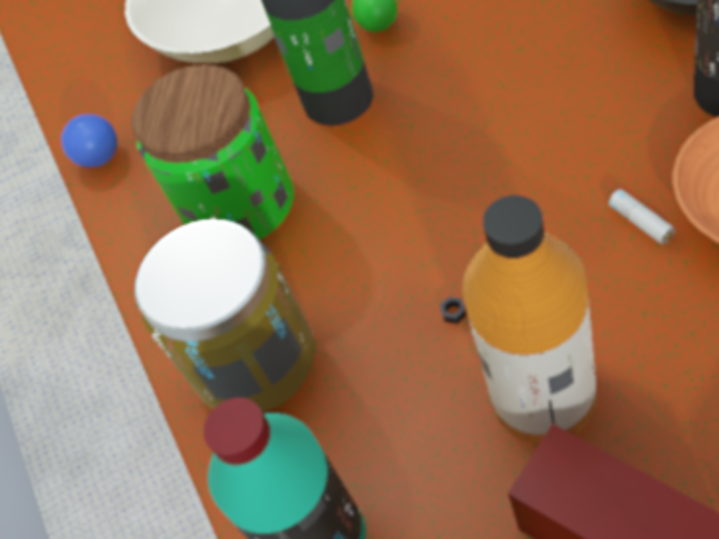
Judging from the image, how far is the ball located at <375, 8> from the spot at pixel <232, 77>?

about 18.7 centimetres

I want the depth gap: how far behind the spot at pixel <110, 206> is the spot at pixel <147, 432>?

about 65.1 centimetres

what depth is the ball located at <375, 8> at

about 85.4 centimetres

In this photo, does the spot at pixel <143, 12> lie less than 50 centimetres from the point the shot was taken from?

no

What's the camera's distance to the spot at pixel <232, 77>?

about 72.1 centimetres

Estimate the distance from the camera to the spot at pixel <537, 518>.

about 56.9 centimetres

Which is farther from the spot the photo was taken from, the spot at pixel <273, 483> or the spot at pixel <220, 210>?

the spot at pixel <220, 210>

